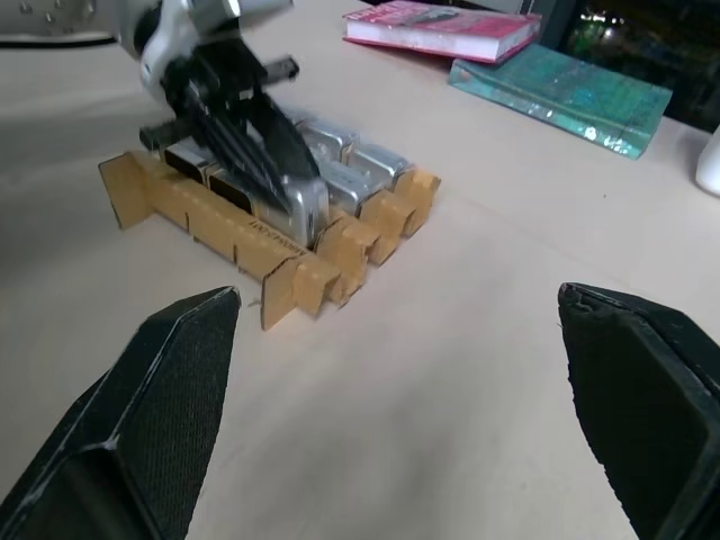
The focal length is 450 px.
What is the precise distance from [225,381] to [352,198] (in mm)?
213

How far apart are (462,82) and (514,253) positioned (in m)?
0.293

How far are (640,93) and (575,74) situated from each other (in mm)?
80

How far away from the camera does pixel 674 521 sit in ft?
0.203

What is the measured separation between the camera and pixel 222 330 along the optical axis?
0.091m

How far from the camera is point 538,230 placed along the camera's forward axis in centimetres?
37.0

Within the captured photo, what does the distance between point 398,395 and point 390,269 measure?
3.86 inches

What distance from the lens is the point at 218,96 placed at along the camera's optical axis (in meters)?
0.251

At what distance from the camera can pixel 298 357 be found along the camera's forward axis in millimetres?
251

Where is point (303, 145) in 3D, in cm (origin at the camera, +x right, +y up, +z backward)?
(-3.3, 7.5, -27.2)

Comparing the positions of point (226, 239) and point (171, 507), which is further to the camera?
point (226, 239)

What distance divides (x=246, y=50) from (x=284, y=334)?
17.3 cm

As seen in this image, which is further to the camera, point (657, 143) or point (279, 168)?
point (657, 143)

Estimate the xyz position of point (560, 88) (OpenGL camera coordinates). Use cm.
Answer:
(24.3, 21.3, -52.7)

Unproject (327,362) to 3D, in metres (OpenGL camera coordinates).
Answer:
(-0.017, -0.054, -0.251)

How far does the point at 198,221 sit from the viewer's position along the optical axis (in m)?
0.295

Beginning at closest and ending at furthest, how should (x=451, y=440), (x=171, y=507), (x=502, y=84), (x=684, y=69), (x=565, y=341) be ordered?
(x=171, y=507), (x=565, y=341), (x=451, y=440), (x=502, y=84), (x=684, y=69)

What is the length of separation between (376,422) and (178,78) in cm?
22.0

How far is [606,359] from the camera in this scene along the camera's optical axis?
0.257 ft

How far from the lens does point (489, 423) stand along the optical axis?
0.239 metres

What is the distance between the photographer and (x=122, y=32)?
0.262m

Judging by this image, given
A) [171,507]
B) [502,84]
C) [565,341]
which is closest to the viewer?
[171,507]

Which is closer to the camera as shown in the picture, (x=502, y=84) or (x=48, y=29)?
(x=48, y=29)
